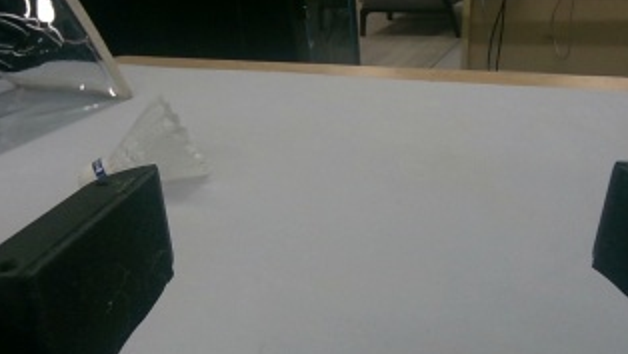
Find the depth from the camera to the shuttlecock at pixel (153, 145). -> Its depth is about 30.1 cm.
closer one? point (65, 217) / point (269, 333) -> Point (65, 217) is in front.
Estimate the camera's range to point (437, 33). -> Point (437, 33) sits about 342.9 cm away.
